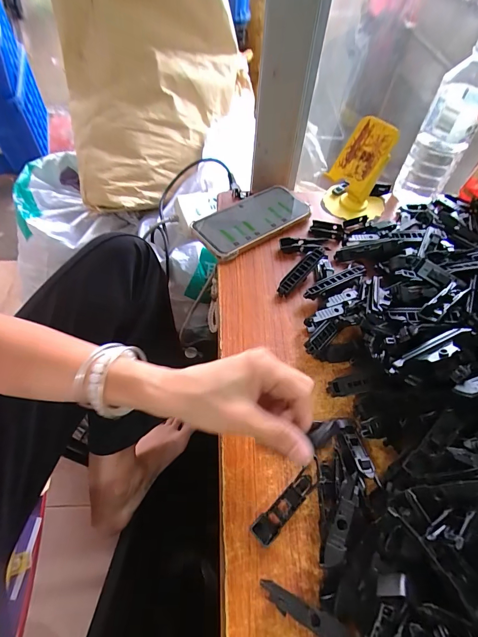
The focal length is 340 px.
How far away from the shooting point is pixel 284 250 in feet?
1.50

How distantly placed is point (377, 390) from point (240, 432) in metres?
0.15

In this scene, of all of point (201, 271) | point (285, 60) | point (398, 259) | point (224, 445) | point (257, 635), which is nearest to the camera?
point (257, 635)

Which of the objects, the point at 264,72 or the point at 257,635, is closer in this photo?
the point at 257,635

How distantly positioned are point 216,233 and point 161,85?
1.193 feet

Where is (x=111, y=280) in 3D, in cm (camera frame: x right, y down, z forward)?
(-15.2, -4.5, 40.5)

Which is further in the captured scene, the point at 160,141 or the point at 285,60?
the point at 160,141

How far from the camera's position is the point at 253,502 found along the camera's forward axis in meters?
0.28

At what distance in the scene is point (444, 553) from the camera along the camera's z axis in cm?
22.1

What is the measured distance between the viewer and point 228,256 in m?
0.44

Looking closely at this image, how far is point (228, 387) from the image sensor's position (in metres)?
0.24

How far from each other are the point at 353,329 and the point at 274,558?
0.23 m

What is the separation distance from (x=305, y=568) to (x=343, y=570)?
0.03 meters

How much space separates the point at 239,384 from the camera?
0.778 feet

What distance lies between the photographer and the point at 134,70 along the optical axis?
652 mm

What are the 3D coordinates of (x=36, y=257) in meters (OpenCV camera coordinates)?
(-0.437, -0.131, 0.735)

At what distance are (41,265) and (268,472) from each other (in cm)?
69.2

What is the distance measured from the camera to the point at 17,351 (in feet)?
0.94

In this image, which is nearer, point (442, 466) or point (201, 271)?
point (442, 466)

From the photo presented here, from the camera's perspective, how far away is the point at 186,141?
663mm

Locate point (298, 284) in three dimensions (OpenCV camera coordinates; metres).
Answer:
(0.073, -0.041, 0.419)

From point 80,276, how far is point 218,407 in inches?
10.13

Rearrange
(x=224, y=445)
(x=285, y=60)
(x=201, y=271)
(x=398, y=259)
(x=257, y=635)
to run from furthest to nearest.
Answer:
(x=201, y=271), (x=285, y=60), (x=398, y=259), (x=224, y=445), (x=257, y=635)
